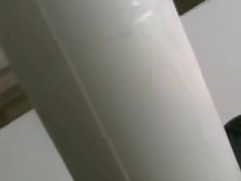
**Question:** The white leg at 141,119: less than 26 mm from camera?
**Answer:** no

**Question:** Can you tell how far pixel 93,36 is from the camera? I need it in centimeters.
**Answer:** 6.4 cm

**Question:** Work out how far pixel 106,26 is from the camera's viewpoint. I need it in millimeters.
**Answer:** 64 mm

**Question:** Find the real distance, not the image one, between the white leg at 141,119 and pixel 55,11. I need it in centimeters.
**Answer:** 2.9 cm

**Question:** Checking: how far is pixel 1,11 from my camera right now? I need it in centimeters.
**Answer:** 7.2 cm

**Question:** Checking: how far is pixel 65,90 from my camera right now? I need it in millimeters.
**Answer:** 67 mm

